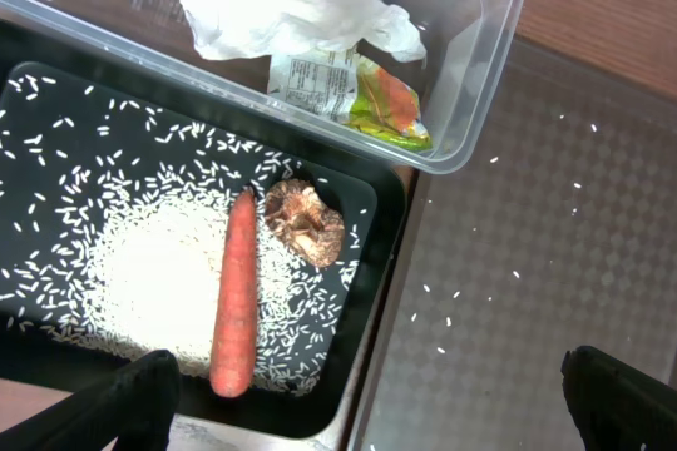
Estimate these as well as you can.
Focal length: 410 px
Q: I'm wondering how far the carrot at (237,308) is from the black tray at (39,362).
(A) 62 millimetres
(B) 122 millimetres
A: B
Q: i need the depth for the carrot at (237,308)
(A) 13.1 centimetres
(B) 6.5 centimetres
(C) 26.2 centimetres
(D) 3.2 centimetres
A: C
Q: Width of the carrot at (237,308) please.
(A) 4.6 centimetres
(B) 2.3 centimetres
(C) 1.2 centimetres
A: B
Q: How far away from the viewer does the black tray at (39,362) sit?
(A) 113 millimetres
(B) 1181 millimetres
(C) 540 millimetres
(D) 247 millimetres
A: D
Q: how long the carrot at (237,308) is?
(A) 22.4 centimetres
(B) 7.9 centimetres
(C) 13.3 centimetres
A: C
